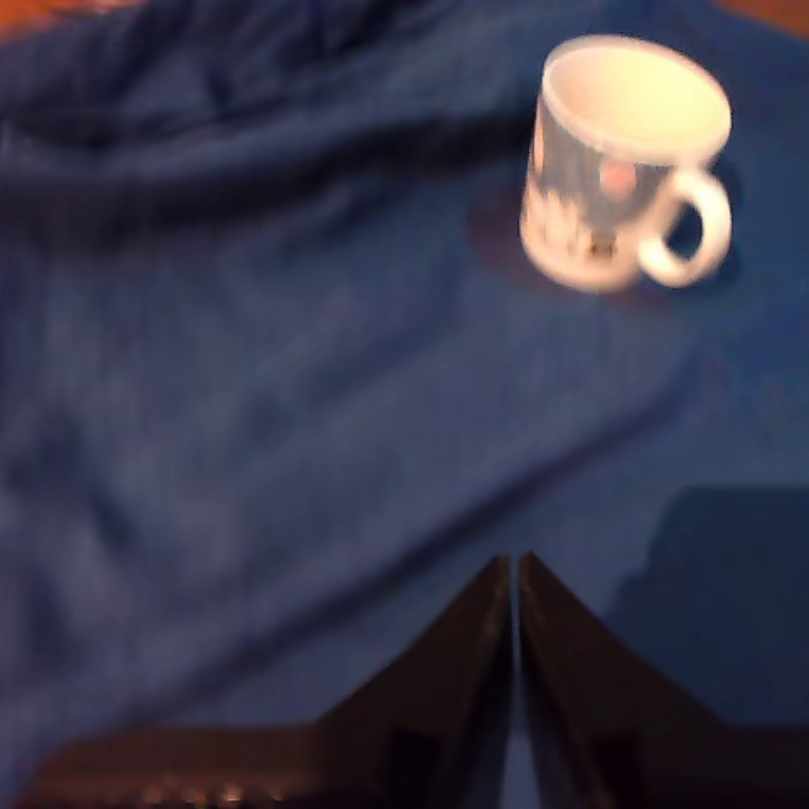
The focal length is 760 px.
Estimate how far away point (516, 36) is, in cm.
38.8
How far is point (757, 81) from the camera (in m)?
0.445
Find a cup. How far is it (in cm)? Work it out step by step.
Pixel: (632, 127)
Opposite edges: (625, 37), (625, 283)
Span in the image = 283 - 37 = 246 px
Actual span ≈ 10.9 cm
Depth = focal length · actual span / span in the image = 760 · 10.9 / 246 = 33.7 cm
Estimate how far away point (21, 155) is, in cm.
27.5
